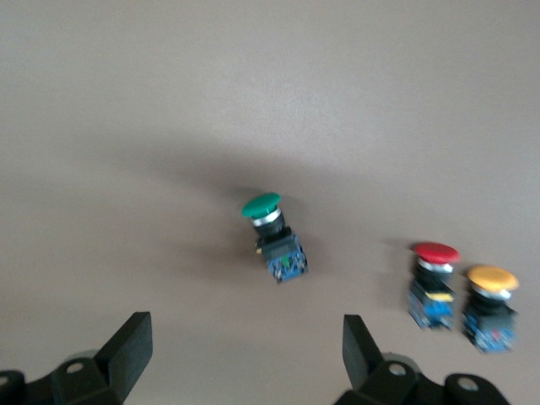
> Give me the depth of the surface at x=224, y=29. (in centimetres) Roughly is fine.
28cm.
> Could you tell me how far apart the red-capped button near x=434, y=283 and the surface at x=226, y=283 really are? (in centimetres) Roughly is fine.
20cm.
> How far away does the red-capped button near x=434, y=283 sit from the point where this was shot? (in centimetres) Roughly is fine.
31cm.
> Estimate the true distance between the surface at x=224, y=29 and the yellow-capped button near x=491, y=304. (in centimetres) Roughly is fine.
36cm.
> Tell which is farther away: the surface at x=303, y=43 or the surface at x=159, y=309.
The surface at x=159, y=309.
> In the actual world, the surface at x=303, y=43 is how far from the surface at x=95, y=281? (in centimetres) Roughly is fine.
30cm.
